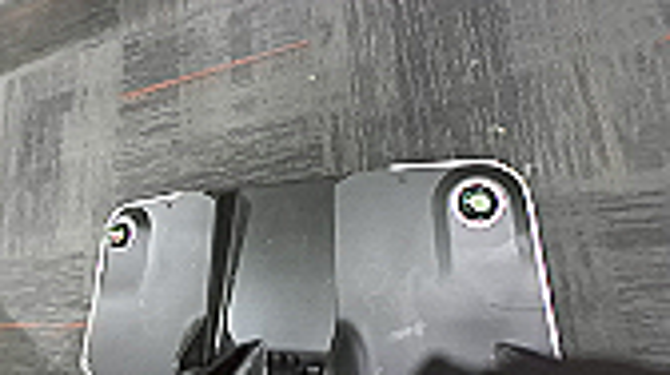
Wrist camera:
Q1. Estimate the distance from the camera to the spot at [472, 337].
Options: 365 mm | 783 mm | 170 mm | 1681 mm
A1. 365 mm

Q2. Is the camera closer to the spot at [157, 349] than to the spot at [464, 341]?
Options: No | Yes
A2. No

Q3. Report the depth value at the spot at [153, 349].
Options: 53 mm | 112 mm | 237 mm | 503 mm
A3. 503 mm

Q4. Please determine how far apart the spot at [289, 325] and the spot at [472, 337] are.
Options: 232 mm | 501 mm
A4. 232 mm

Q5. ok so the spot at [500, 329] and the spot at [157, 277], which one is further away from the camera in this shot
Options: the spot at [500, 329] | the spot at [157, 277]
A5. the spot at [157, 277]

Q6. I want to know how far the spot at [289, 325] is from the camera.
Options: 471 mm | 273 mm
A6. 471 mm

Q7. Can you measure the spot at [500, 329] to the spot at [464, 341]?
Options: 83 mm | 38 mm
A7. 38 mm

